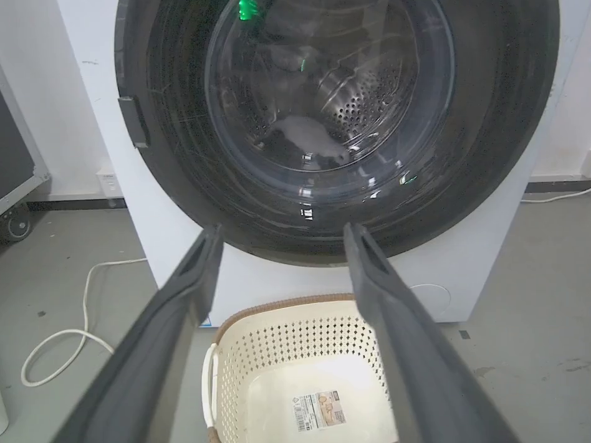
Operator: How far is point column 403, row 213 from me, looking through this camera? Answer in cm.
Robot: 42.7 cm
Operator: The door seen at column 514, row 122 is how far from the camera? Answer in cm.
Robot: 34.5 cm
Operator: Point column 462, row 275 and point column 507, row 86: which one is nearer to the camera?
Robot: Point column 507, row 86
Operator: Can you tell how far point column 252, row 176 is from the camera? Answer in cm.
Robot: 45.0 cm
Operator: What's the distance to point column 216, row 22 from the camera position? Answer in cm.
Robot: 33.5 cm
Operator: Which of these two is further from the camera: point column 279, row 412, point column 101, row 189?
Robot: Point column 101, row 189
